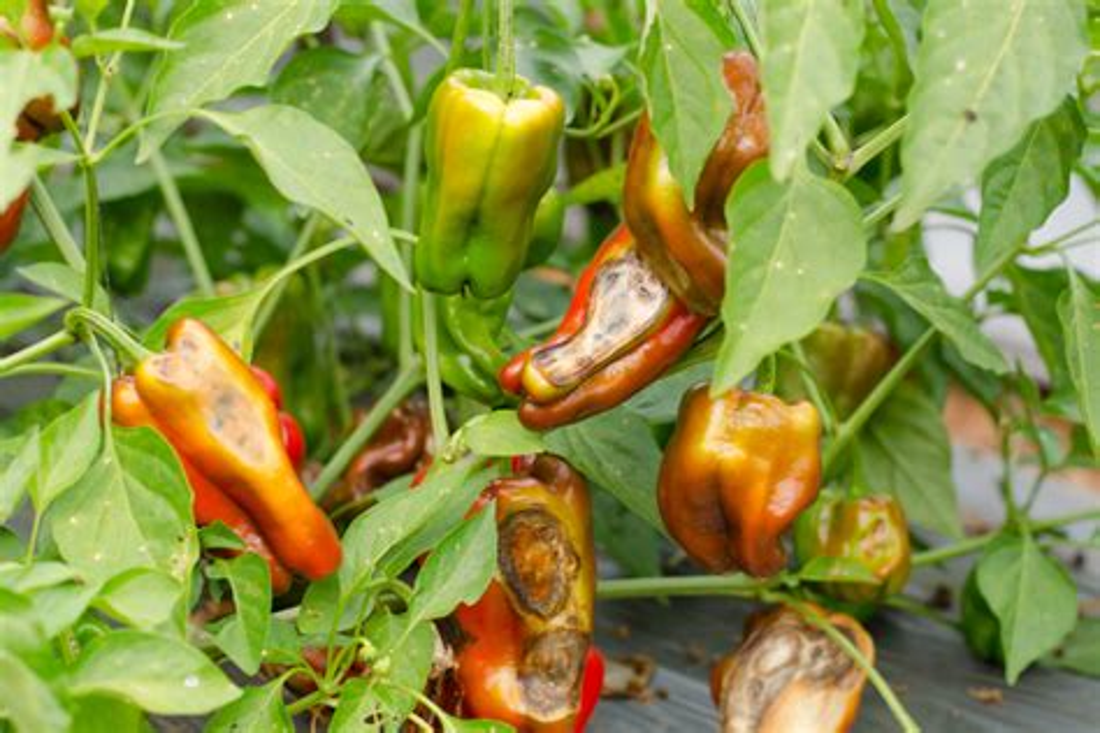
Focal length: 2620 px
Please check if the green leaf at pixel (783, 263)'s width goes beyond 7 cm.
No
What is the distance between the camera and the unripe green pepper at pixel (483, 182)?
Approx. 118.1 cm
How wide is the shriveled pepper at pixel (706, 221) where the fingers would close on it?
Approx. 4.5 cm
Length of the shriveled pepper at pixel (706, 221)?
Approx. 10.5 cm
